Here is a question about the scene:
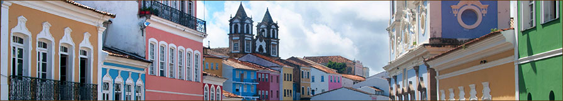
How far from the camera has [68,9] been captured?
66.5 ft

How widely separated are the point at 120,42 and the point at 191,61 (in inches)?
194

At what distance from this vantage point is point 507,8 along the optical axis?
113 ft

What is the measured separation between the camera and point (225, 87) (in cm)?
7300

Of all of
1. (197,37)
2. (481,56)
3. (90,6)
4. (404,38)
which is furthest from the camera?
(404,38)

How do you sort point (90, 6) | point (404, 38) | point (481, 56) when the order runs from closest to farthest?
point (481, 56) → point (90, 6) → point (404, 38)

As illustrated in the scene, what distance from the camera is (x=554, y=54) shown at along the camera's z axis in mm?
15625

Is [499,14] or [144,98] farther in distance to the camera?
[499,14]

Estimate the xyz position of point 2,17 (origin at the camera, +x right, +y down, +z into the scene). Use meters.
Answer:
(-6.14, -0.72, 17.53)

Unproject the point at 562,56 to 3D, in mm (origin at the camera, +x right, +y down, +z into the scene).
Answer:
(5348, 120, 15211)

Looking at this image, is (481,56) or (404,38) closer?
(481,56)

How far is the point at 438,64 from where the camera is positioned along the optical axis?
26.5 m

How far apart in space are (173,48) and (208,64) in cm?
4061

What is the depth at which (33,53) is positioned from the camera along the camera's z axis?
18859mm

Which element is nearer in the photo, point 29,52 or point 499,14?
point 29,52

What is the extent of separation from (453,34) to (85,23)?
18.4 metres

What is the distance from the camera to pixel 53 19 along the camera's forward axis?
19797 millimetres

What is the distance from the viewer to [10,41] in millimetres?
17891

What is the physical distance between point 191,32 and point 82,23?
33.6ft

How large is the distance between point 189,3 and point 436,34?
10765mm

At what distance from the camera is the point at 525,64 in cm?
1759

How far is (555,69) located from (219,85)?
23451 millimetres

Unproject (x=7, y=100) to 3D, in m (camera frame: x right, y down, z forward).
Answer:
(-5.98, 1.10, 17.44)
